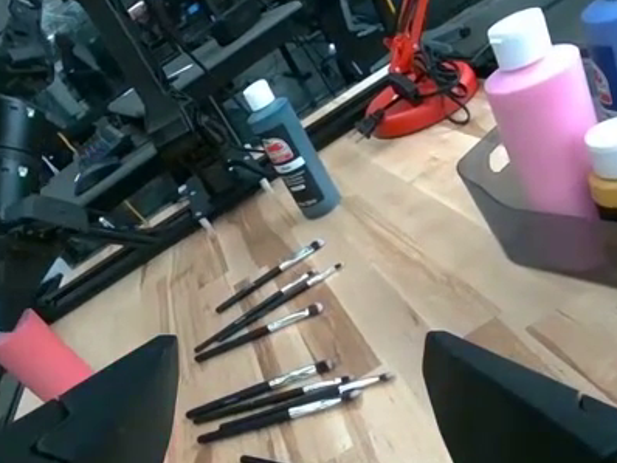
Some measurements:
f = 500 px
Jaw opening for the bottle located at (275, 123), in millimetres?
49 mm
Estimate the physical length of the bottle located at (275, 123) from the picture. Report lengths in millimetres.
165 mm
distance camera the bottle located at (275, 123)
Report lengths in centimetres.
53.6 cm
